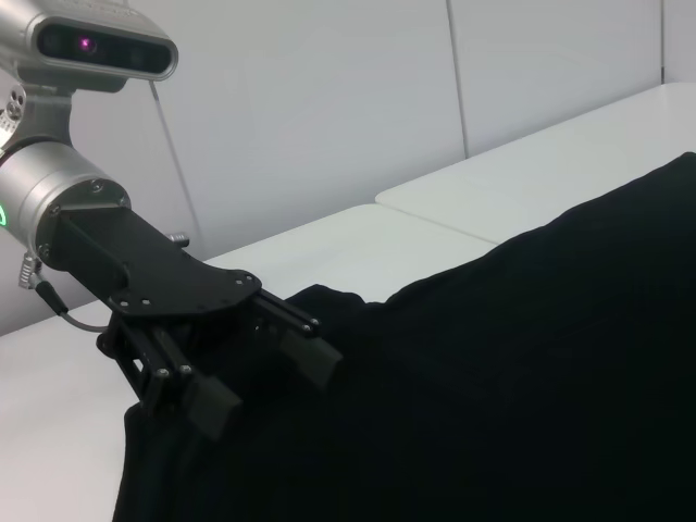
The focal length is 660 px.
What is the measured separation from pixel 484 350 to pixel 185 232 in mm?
451

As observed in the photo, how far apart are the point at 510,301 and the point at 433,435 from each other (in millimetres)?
163

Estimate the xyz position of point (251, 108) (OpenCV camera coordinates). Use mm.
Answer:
(-123, -184, 787)

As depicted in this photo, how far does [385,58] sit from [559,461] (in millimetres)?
625

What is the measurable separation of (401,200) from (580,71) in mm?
401

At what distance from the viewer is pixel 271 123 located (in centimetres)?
80.3

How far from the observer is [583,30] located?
99.3cm

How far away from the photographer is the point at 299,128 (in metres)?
0.821

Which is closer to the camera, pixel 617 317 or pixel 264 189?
pixel 617 317

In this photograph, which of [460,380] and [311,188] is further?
[311,188]

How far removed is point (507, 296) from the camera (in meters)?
0.521

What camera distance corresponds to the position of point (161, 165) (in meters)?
0.755

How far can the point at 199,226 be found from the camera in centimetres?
79.4

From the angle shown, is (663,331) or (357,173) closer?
(663,331)

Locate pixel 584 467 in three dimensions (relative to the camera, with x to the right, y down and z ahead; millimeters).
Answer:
(119, 106, 344)

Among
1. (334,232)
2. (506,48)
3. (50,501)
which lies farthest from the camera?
(506,48)

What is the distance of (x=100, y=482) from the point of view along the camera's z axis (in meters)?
0.419

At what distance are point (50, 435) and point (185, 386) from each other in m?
0.219

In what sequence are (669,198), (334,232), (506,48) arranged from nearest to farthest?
1. (669,198)
2. (334,232)
3. (506,48)

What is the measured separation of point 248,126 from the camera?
2.594 feet

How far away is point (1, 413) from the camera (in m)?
0.525

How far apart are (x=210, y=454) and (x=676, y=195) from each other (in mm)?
501

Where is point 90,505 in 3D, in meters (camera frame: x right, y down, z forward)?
(-0.159, 0.146, 0.400)
